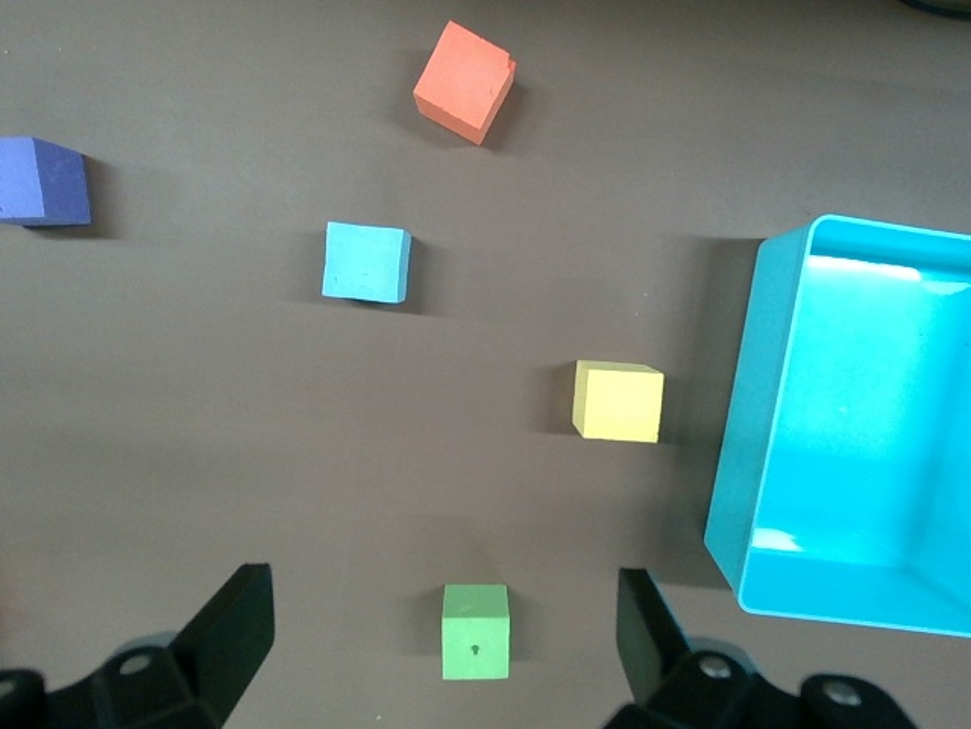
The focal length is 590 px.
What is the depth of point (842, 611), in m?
0.49
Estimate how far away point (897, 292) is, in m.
0.55
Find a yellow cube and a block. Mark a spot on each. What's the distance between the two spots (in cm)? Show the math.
Yellow cube: at (615, 394), depth ~ 48.7 cm
Block: at (463, 87), depth ~ 46.4 cm
Difference in the image plane ~ 27.4 cm
Depth difference = 48.7 - 46.4 = 2.3 cm
Straight-line distance = sqrt(difference in the image plane**2 + depth difference**2) = sqrt(27.4**2 + 2.3**2) = 27.5 cm
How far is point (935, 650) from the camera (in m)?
0.60
